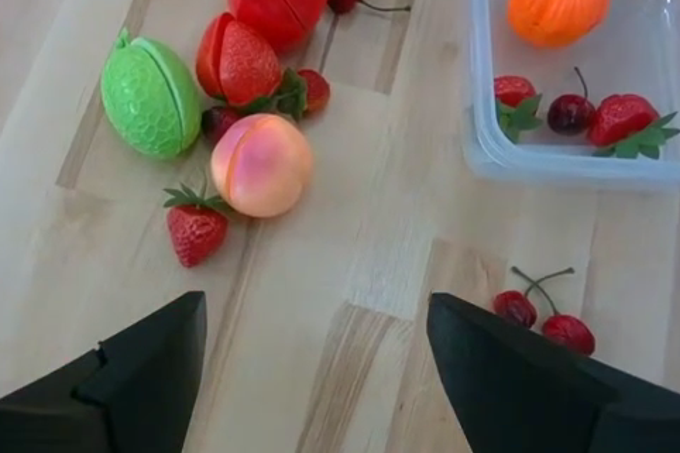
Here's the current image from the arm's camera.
If paint floods the photo upward from the bottom, does the green fruit near <150, 92> stay clear of it longer than the strawberry near <196, 220>?
Yes.
Leave the leftmost of the two items and take the other. Which one gets taken, the green fruit near <150, 92> or the tupperware near <651, 55>?
The tupperware.
If the arm carries something sideways from the green fruit near <150, 92> to the peach-pink ball near <263, 161>, which direction does it move across the picture, right or left?
Right.
Suppose a haze effect is added that grows stronger toward the bottom of the picture; which of the tupperware near <651, 55> or the peach-pink ball near <263, 161> looks hazier?
The peach-pink ball.
Which side of the tupperware near <651, 55>, left or right in the camera view, faces away from the strawberry near <196, 220>?
Right.
